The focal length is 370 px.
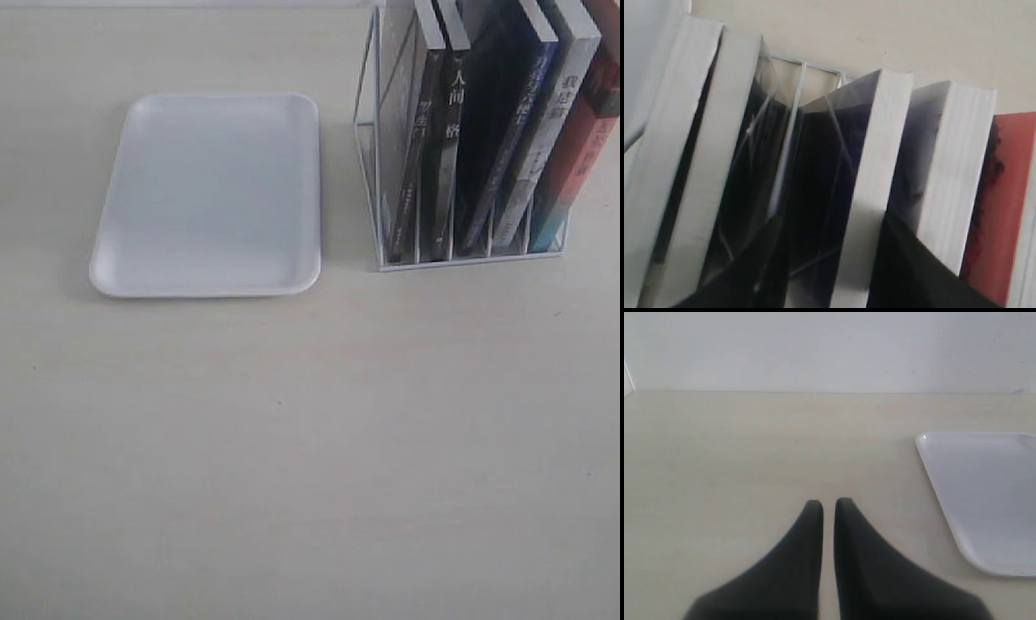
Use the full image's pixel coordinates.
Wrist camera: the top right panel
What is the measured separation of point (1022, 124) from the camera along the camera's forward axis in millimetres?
135

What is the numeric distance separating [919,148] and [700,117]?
2.91 inches

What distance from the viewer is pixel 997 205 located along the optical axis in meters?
0.139

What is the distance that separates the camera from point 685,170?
0.383 feet

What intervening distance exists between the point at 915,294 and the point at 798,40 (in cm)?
28.0

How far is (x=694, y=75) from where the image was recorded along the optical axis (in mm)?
113

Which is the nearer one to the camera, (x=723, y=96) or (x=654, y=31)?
(x=723, y=96)

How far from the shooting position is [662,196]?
0.363ft

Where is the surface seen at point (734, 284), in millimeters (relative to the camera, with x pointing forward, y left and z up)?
(78, 19, -27)

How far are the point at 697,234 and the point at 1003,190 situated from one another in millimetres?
106

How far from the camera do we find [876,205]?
0.121m

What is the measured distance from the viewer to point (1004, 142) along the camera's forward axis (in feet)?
0.465

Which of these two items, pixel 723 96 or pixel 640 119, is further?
pixel 640 119

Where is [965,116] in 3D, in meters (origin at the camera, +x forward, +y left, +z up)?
(0.124, -0.045, 0.013)

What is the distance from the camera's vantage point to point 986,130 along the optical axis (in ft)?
0.410

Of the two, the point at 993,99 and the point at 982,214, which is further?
the point at 982,214

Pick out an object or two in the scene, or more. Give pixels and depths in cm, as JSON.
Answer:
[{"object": "blue book", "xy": [874, 171], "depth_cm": 12.1}]

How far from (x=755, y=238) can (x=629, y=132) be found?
24.9 centimetres
